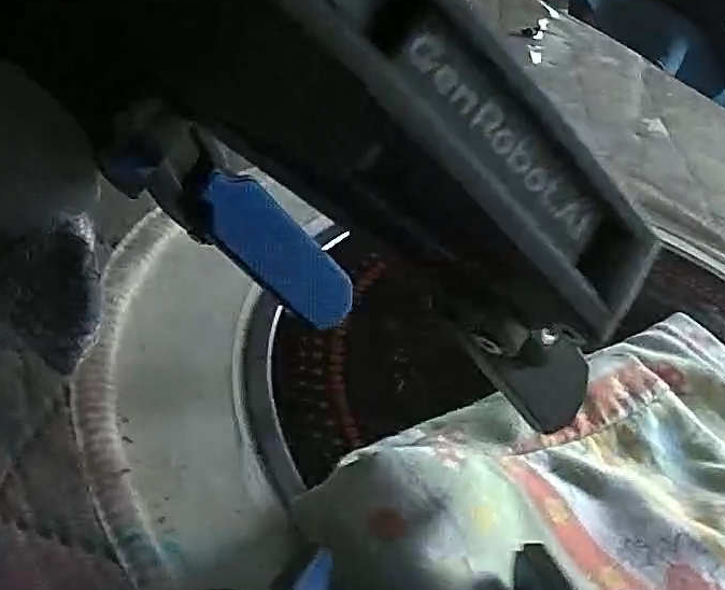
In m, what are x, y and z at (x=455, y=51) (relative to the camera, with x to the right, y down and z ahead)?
(0.011, -0.029, 0.092)

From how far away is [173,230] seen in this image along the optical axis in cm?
27.8

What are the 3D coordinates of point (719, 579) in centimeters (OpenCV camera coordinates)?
(8.9, 7.0, 17.8)

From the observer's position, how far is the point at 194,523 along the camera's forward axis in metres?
0.185

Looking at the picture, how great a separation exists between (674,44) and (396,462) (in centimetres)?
135.3

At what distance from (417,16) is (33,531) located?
0.146 metres

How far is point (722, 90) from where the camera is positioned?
1.509 metres

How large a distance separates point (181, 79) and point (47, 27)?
21 mm

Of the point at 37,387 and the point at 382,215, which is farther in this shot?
the point at 37,387

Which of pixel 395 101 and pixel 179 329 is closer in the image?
pixel 395 101

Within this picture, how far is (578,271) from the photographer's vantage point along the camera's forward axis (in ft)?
0.361

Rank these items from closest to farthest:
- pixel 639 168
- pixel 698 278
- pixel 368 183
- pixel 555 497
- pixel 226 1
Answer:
pixel 226 1 < pixel 368 183 < pixel 555 497 < pixel 698 278 < pixel 639 168

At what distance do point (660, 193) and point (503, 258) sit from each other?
0.306m

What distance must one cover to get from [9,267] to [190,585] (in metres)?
0.089

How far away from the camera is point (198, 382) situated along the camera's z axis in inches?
8.82

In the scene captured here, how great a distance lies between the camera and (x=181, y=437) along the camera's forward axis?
20.6 cm

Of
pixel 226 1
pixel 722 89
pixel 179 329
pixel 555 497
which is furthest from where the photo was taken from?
pixel 722 89

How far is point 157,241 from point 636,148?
27.5 cm

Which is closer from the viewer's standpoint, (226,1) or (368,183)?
(226,1)

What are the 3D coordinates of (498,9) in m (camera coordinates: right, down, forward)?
(0.102, -0.223, 0.589)

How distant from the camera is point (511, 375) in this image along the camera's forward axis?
0.530ft

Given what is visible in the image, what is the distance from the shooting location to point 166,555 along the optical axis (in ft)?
0.575

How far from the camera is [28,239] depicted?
11.9cm
